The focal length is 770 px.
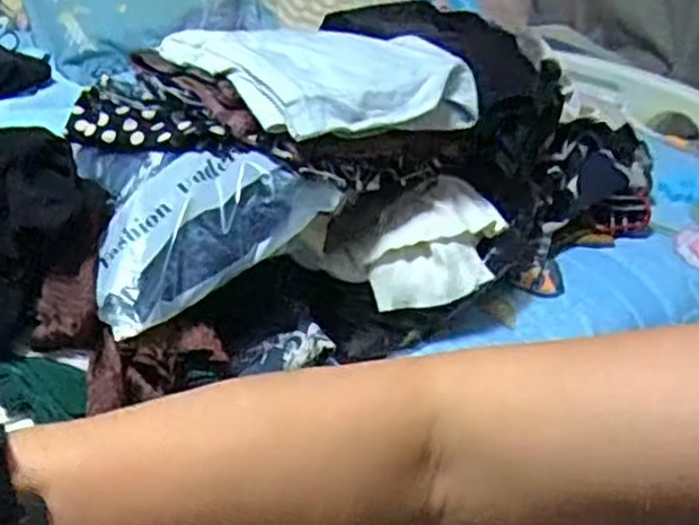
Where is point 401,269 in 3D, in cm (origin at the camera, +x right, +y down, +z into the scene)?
(5.1, 0.7, 78.4)

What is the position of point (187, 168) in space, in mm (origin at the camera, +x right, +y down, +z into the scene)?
(-150, -86, 703)

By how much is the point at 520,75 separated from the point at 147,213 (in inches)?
18.31

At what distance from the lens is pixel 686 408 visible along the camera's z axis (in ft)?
0.808

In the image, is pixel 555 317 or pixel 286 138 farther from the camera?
pixel 555 317

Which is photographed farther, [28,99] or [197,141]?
[28,99]

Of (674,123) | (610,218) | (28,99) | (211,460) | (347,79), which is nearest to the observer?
(211,460)

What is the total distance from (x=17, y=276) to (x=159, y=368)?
15.8 cm

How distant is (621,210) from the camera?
0.985m

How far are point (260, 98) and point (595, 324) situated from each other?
455mm

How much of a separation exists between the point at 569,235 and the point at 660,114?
1.344 ft

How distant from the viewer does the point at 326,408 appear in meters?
0.287

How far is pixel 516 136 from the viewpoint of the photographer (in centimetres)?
90.0

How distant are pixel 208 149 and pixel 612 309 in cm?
49.7

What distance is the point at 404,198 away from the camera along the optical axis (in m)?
0.791

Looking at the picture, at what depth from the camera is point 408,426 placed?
11.24 inches

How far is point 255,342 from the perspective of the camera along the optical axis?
0.730 metres

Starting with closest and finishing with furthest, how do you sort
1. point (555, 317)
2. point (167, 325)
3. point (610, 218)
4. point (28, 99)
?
point (167, 325) < point (555, 317) < point (610, 218) < point (28, 99)

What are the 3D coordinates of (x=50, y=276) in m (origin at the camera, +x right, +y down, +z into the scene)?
(-0.274, 0.012, 0.681)

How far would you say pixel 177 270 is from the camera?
66.3 centimetres

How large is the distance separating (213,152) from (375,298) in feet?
0.720

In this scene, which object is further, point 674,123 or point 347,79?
point 674,123

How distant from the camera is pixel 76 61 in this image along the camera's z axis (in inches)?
52.10
